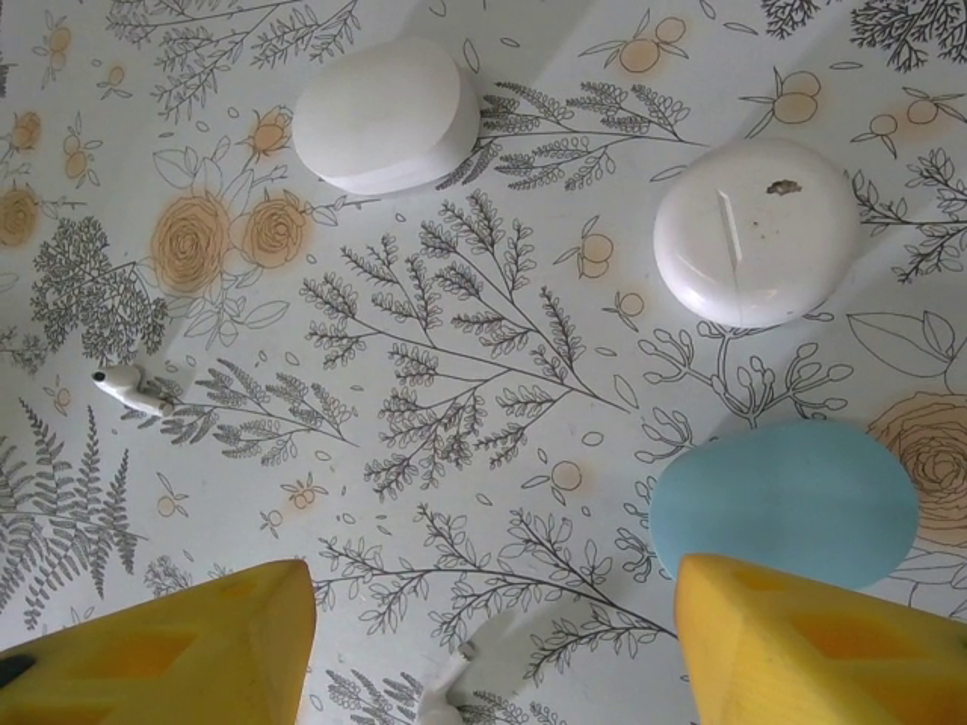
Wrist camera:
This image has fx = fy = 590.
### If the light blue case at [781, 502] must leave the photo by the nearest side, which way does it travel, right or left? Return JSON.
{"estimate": "right"}

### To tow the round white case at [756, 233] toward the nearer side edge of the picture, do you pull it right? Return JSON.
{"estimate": "yes"}

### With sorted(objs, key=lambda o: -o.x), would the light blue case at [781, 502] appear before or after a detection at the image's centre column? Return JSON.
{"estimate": "before"}

